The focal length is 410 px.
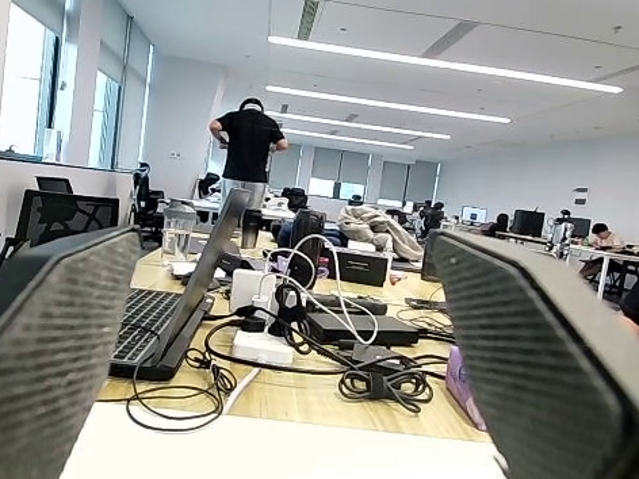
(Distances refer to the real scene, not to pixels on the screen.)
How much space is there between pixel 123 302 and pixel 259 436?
0.37m

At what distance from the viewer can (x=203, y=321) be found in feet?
2.41

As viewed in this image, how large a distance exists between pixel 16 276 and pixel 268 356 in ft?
1.84

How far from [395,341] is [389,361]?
17.0 cm

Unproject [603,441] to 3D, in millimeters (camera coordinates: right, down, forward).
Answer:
(34, 24, 53)

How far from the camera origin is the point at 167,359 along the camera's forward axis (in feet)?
1.69

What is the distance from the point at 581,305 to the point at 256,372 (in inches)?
20.26

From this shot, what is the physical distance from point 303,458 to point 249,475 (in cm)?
5.8

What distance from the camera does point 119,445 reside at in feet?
1.18

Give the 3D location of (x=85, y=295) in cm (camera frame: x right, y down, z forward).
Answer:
(-4.2, 1.0, 7.1)

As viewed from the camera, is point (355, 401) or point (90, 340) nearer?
point (90, 340)

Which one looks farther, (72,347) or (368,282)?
(368,282)

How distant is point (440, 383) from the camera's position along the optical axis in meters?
0.64

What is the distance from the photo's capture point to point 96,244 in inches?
2.92

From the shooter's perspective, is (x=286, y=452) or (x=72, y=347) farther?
(x=286, y=452)

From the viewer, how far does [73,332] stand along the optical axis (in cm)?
6.8

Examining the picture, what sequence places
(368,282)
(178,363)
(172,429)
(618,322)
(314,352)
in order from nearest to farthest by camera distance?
(618,322) → (172,429) → (178,363) → (314,352) → (368,282)

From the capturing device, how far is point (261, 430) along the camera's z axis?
0.42 metres

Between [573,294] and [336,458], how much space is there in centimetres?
39.0

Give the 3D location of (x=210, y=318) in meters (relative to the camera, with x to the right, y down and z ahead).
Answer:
(-0.202, 0.145, 0.744)

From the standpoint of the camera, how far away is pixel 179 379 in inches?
20.05

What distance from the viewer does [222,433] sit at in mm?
403

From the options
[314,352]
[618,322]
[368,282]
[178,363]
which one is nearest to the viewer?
[618,322]
